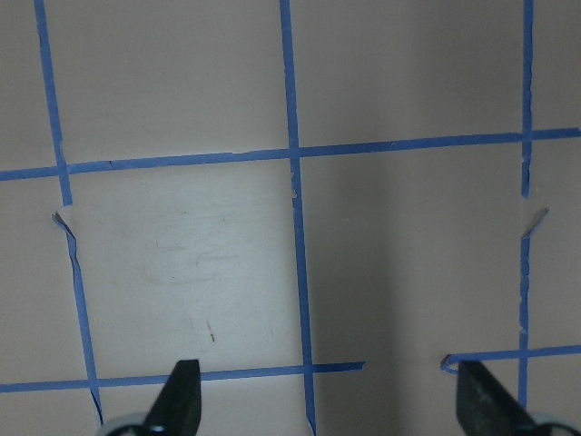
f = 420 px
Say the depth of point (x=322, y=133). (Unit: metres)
0.433 metres

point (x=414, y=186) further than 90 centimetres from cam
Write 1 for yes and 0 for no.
0

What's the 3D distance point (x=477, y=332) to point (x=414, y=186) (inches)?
7.1 inches

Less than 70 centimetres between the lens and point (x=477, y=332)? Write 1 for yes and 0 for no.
1

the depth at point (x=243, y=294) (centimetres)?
45.9 centimetres

